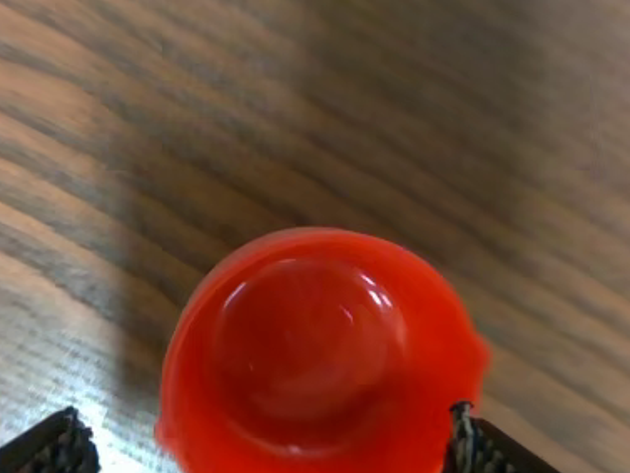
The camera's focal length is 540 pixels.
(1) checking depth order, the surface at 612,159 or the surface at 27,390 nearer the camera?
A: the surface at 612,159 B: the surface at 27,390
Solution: B
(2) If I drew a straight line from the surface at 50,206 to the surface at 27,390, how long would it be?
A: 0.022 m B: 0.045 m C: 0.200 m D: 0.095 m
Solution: B
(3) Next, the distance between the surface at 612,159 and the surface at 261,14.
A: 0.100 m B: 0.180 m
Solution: A
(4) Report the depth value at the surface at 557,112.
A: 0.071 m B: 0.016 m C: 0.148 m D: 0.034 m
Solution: C
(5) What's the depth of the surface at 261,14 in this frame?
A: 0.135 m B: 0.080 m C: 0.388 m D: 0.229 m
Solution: A
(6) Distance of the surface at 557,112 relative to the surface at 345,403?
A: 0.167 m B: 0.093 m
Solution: B
